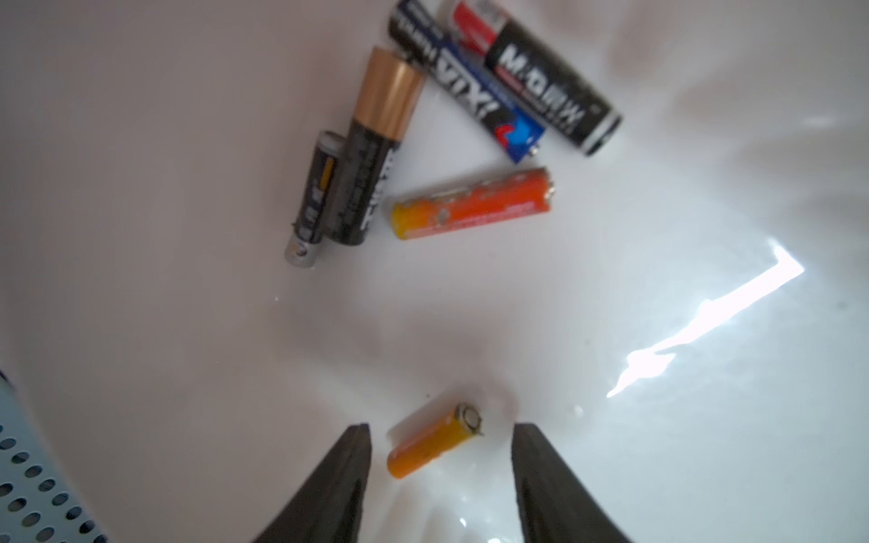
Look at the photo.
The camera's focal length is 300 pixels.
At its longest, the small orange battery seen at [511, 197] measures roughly 1.7 in.
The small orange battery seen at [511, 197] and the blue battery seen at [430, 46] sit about 1.5 in from each other.
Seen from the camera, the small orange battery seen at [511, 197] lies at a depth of 2.9 in.
